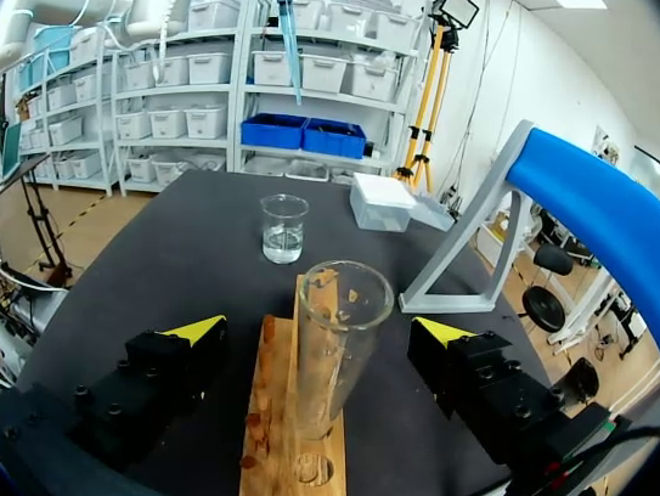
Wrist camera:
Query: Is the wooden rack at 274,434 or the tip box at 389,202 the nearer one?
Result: The wooden rack.
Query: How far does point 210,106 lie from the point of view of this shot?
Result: Around 5.7 ft.
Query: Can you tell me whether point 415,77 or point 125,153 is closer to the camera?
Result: Point 415,77.
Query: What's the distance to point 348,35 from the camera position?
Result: Around 3.9 ft.
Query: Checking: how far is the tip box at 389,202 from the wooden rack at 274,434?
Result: Around 1.3 ft.
